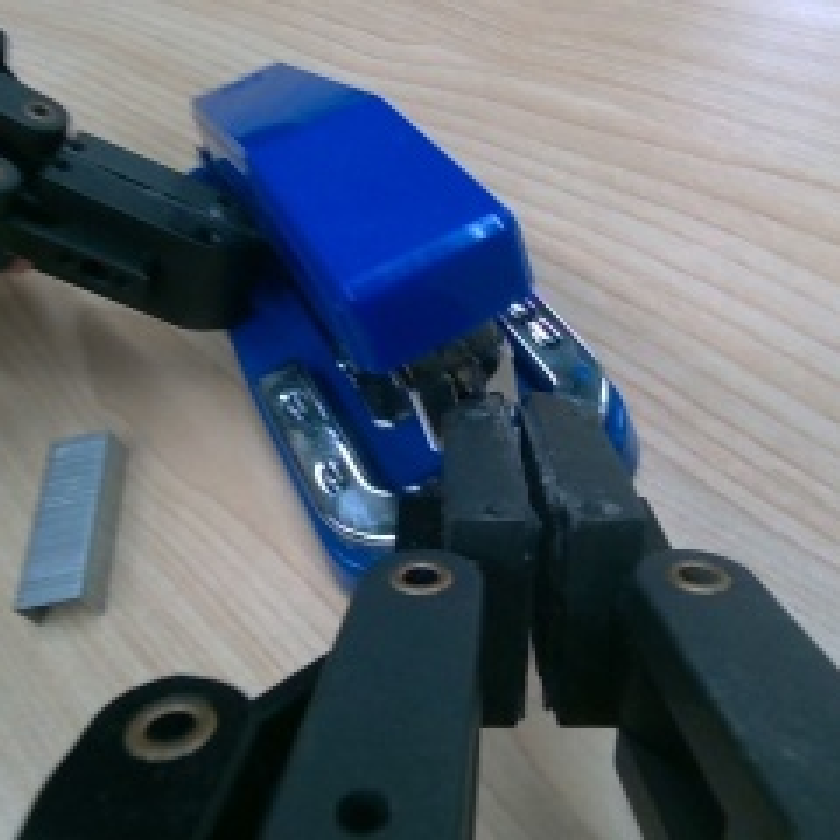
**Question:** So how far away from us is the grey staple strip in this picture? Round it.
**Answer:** 14cm

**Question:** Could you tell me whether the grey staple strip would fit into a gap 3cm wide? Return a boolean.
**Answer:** True

